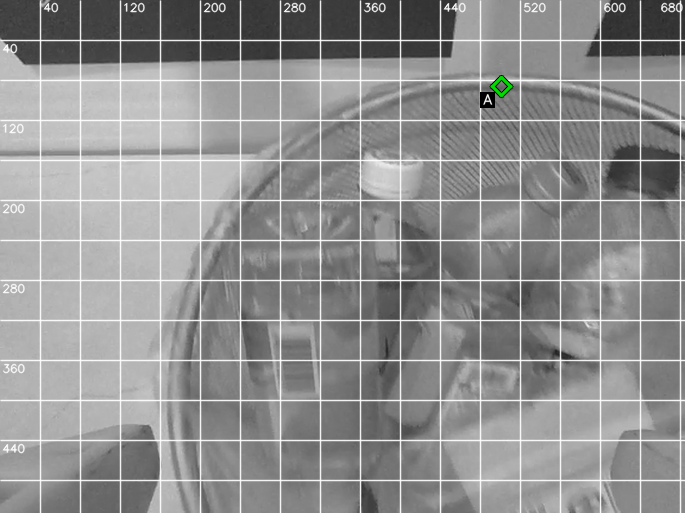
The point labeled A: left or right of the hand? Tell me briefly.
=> Right, as far as I can tell.
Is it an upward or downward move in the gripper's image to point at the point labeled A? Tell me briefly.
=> That's a move up.
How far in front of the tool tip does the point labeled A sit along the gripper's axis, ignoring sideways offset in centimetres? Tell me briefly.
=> 17.2 cm in the pointing direction.
